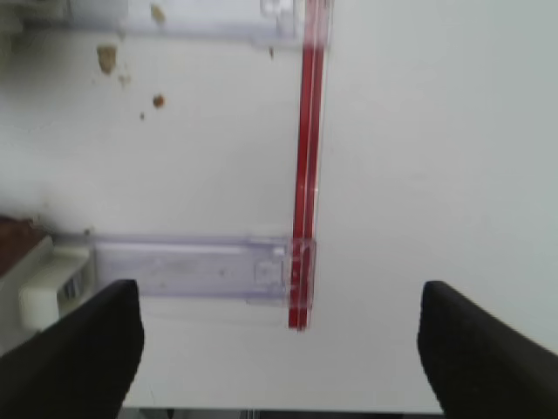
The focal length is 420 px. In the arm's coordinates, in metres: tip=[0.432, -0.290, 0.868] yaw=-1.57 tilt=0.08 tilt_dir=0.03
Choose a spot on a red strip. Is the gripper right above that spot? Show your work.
Red strip: pixel (305, 175)
Where the gripper would land: (280, 200)
Gap right in the picture ~ 0.013 m
Gap up in the picture ~ 0.014 m
Picture right, in the arm's axes = (cos(yaw), sin(yaw)) = (cos(-1.57), sin(-1.57)) = (0.001, -1.000)
Picture up, in the arm's axes = (-sin(yaw), cos(yaw)) = (1.000, 0.001)
Move = gap right * picture right + gap up * picture up = 0.013 * (0.001, -1.000) + 0.014 * (1.000, 0.001) = (0.014, -0.013) m
Target = tip + move = (0.432, -0.290) + (0.014, -0.013) = (0.446, -0.303) m
Length of the move = sqrt(0.014**2 + (-0.013)**2) = 0.019 m
Lined up (within 0.02 m)? 0.019 < 0.02, so yes
